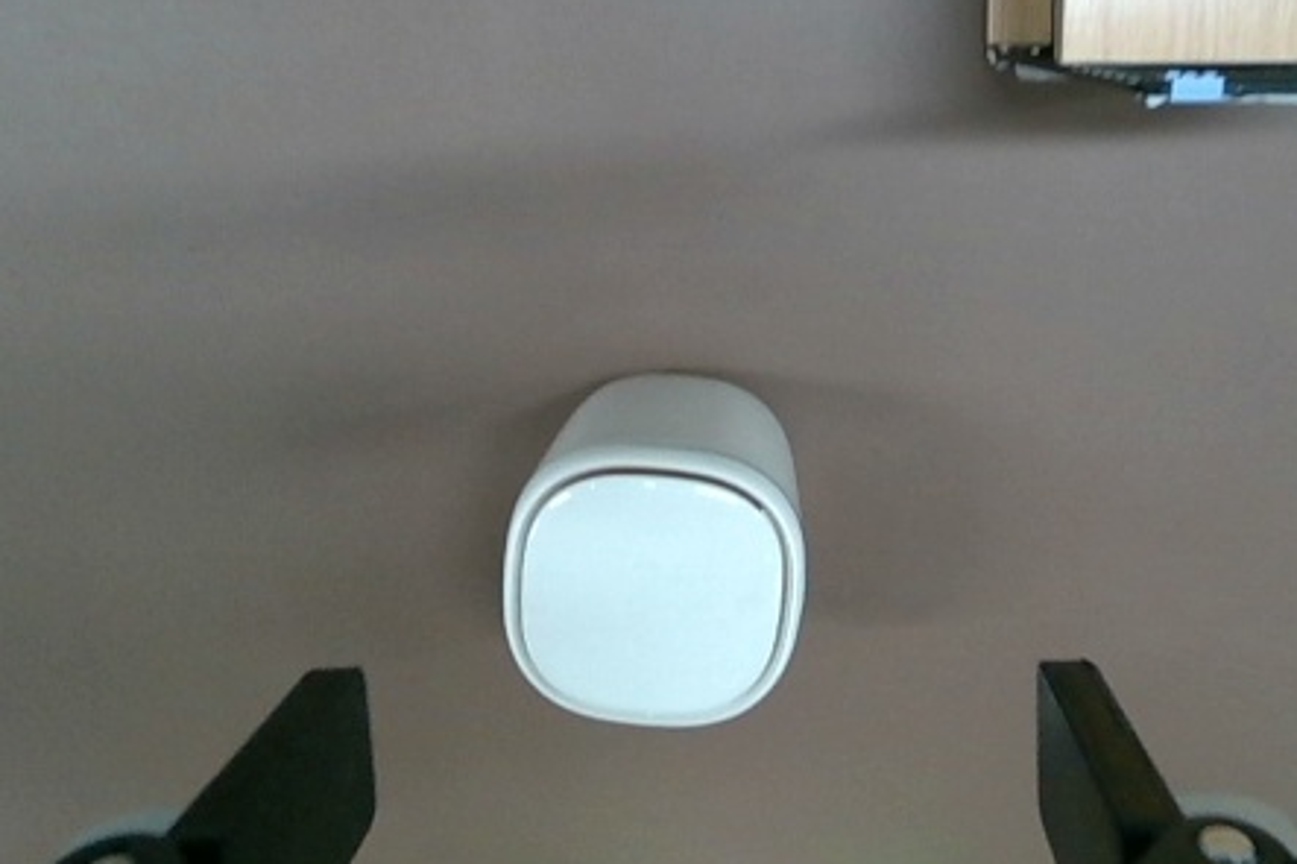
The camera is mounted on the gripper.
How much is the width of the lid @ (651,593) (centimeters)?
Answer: 12.3 cm
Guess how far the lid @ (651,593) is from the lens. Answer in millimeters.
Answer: 498 mm
